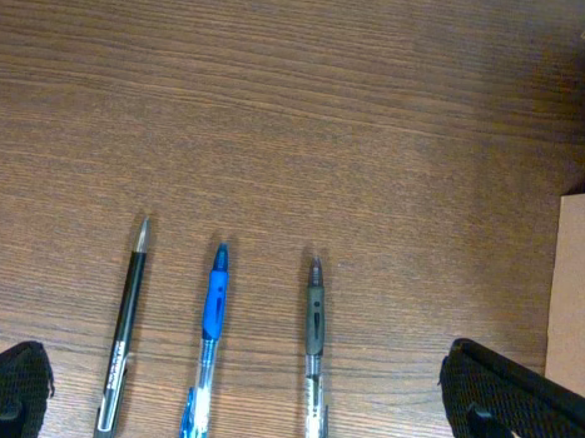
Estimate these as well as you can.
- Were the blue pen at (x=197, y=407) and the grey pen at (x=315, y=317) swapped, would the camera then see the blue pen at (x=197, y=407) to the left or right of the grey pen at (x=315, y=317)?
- right
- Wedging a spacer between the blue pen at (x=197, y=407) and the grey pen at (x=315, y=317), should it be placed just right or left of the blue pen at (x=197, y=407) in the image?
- right
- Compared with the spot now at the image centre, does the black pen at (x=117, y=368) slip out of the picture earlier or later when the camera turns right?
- earlier
